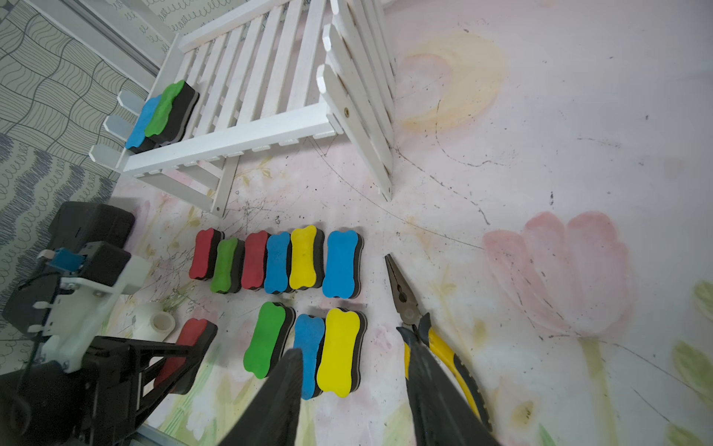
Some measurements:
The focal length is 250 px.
What's nearer the fingertips, the pliers or the small block at pixel (276, 318)?
Looking at the pliers and the small block at pixel (276, 318), the one closer to the robot's fingers is the pliers.
How far from the tips of my gripper is the blue eraser at pixel (308, 326)?
Distance from the fingertips to the blue eraser at pixel (308, 326): 18.9cm.
